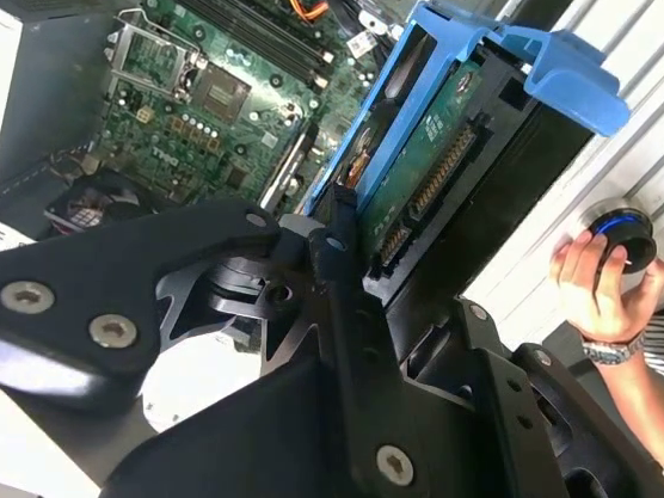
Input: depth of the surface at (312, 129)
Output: About 39.5 centimeters
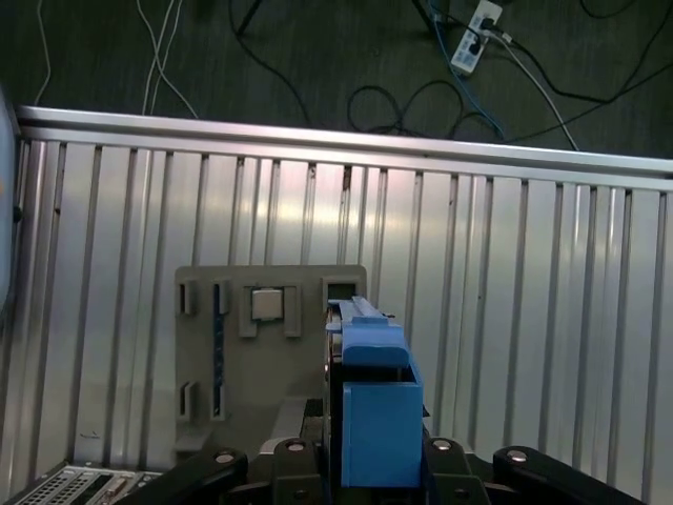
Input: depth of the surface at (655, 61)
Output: About 134.3 centimeters
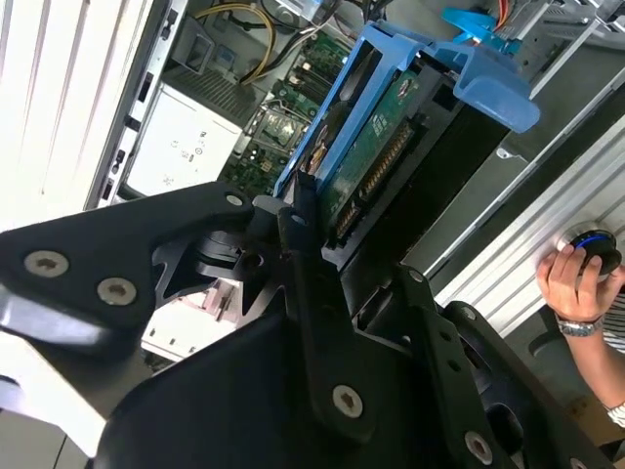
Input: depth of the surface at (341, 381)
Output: About 6.7 centimeters
